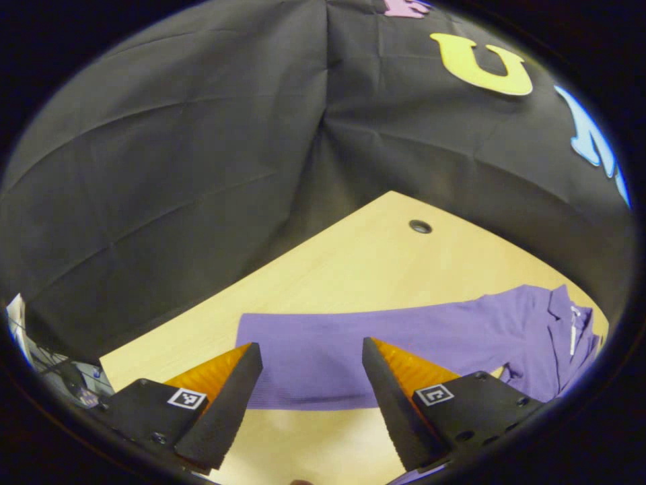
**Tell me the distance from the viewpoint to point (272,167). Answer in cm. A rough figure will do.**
76cm

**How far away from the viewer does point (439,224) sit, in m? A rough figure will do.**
0.46m

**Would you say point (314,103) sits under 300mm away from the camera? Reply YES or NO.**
NO

